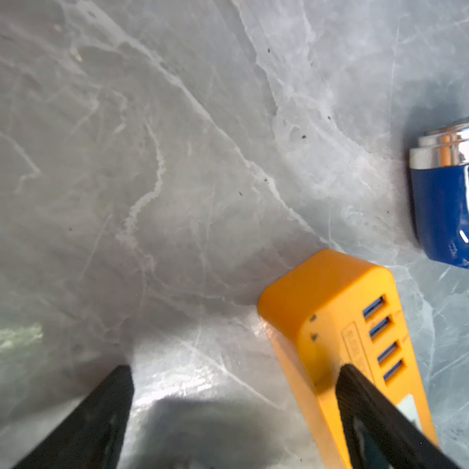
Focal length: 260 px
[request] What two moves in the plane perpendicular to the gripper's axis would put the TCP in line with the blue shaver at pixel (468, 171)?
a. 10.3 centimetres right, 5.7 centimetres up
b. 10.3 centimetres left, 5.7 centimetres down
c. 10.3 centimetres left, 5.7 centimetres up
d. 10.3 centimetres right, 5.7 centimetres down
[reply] a
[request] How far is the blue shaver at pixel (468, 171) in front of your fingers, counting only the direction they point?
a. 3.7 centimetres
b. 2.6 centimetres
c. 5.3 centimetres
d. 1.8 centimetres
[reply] c
